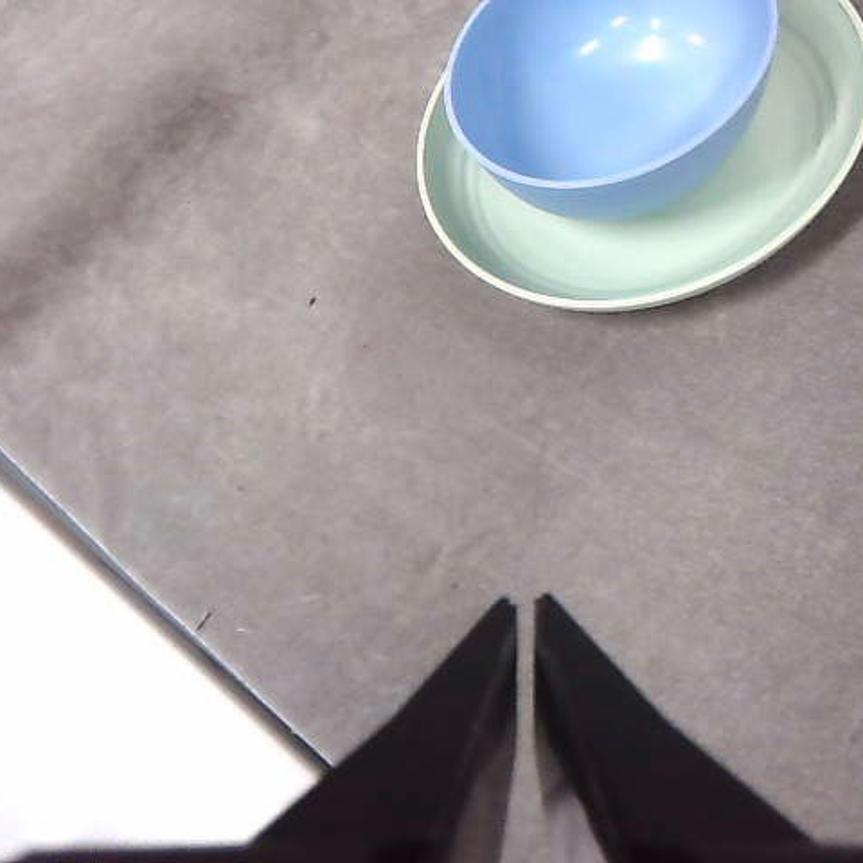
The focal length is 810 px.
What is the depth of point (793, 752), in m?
0.265
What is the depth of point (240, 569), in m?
0.355
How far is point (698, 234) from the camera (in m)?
0.344
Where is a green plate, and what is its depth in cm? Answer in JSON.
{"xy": [657, 259], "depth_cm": 34.2}
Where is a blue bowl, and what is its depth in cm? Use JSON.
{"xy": [601, 106], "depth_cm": 37.9}
